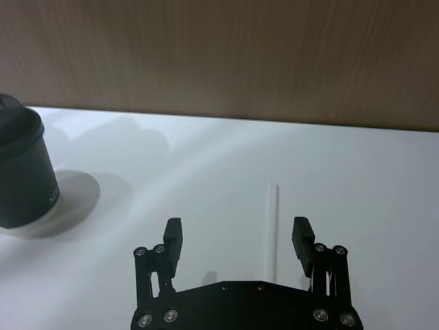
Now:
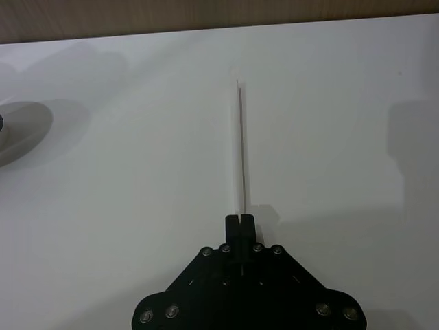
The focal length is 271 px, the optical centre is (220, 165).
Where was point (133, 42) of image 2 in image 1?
[173, 123]
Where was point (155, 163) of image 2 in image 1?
[192, 252]
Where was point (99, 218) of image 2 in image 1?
hidden
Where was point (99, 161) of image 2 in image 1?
[141, 244]
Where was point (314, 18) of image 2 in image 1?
[331, 122]
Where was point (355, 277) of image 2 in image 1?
out of view
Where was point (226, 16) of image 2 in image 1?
[255, 111]
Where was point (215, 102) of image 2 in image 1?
[245, 196]
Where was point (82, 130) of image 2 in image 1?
[127, 209]
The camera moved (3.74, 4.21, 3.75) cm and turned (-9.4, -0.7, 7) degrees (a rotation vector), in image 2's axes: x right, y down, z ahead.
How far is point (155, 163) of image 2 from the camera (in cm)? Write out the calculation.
Same point in image 1: (192, 252)
Lens distortion: small
Corrected for the turn = (192, 252) rotated by (9.4, 0.7, -7) degrees = (204, 207)
Disparity in x = 204 − 155 = 49 px
Pixels from centre = 204 − 220 = -16 px
Depth = (focal length × move right − pixels from centre × move ahead) ÷ disparity = (271 × 3.74 − (-16) × 3.75) ÷ 49 = (1013.54 − (-60)) ÷ 49 = 1073.54 ÷ 49 = 21.9 cm
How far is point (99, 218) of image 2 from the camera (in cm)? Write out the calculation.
Same point in image 1: hidden, so can't triangulate
Depth by eye ≈ 18.9 cm
